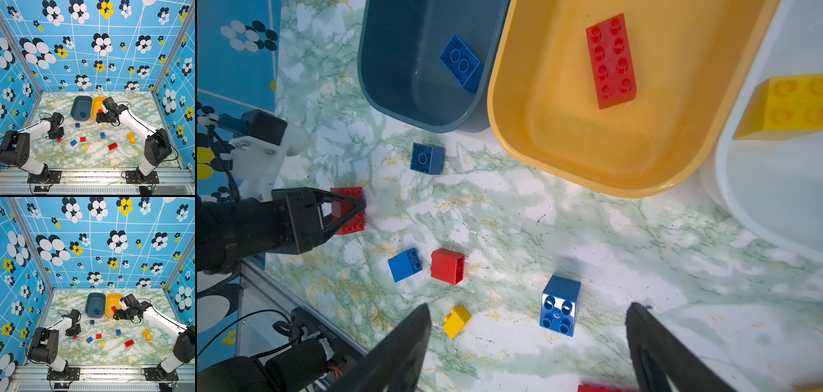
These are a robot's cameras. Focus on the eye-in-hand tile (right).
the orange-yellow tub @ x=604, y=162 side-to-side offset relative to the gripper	Right 7.7 cm
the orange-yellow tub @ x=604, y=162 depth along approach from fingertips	13.8 cm
